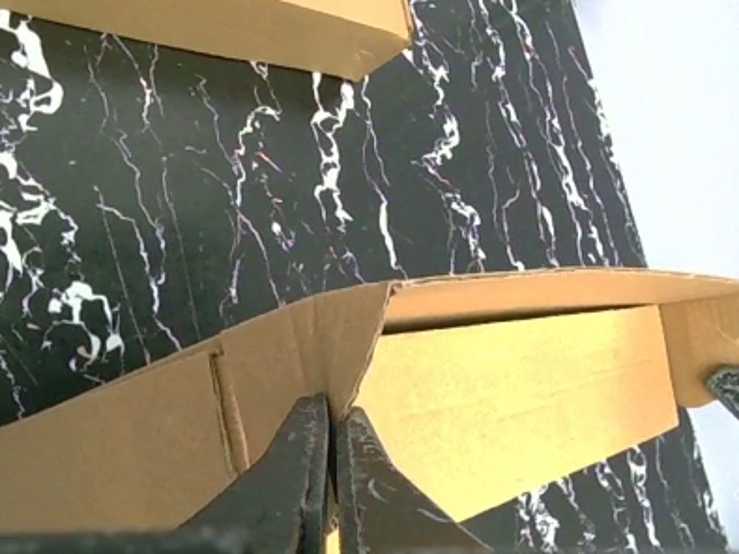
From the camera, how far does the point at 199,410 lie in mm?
199

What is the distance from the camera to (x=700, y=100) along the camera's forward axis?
2.509ft

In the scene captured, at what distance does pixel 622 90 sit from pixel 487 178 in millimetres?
308

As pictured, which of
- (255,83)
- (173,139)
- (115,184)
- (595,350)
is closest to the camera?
(595,350)

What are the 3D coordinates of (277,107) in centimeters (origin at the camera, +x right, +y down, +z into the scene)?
(-6.1, -11.1, 48.7)

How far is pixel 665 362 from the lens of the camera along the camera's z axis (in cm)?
35.0

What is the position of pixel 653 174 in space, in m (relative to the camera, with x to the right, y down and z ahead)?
(0.307, -0.109, 0.805)

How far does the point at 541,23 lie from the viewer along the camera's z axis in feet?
2.427

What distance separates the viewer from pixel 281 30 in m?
0.456

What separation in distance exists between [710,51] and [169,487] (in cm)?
73.6

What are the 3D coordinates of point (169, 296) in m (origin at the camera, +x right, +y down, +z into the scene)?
(-0.110, 0.011, 0.398)

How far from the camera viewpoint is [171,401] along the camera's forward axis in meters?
0.207

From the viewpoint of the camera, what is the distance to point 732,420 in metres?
0.751

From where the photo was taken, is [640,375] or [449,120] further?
[449,120]

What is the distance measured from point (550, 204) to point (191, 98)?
0.350 metres

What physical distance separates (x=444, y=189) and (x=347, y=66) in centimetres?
12.2

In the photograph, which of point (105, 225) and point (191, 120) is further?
point (191, 120)

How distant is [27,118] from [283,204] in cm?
15.7

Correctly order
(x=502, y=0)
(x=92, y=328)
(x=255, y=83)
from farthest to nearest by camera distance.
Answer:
(x=502, y=0) → (x=255, y=83) → (x=92, y=328)

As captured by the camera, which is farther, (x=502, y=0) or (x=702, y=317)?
(x=502, y=0)

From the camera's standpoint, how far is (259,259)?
443 mm

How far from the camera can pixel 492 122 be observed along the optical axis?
64.0 cm

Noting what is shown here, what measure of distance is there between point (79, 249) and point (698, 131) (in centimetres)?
64.2
